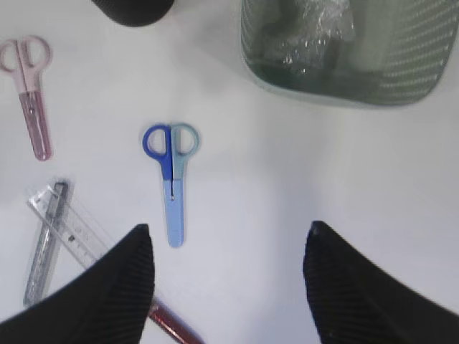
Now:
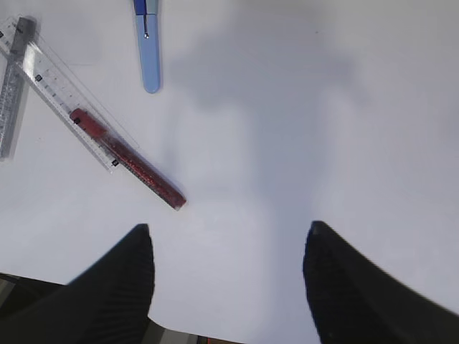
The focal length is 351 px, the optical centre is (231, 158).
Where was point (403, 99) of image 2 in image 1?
[415, 258]
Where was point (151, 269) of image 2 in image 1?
on the gripper
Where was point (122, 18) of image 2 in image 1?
[150, 181]
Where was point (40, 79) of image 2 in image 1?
[73, 239]
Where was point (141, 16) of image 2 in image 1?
[168, 181]
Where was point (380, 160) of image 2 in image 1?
hidden
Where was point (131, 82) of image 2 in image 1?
[156, 239]
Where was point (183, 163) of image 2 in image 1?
[204, 316]
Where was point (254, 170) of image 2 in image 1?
[272, 324]
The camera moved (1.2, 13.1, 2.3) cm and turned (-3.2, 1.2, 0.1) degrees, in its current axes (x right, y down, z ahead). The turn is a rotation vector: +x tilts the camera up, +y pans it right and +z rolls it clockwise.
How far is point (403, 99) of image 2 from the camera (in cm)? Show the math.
In image 1: (415, 258)
Lens distortion: small
Without the rotation = (415, 258) rotated by (3.2, -1.2, -0.1) degrees = (403, 236)
Disparity in y = 236 - 99 = 137 px
Pixels from centre = 236 - 158 = 78 px
Depth = (focal length * move down - pixels from centre * move ahead) / disparity = (351 * 13.1 - 78 * 2.3) / 137 = (4598.1 - 179.4) / 137 = 4418.7 / 137 = 32.3 cm
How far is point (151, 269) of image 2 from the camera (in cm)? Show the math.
In image 1: it moves with the camera, so can't triangulate
Depth by eye ~ 11.4 cm
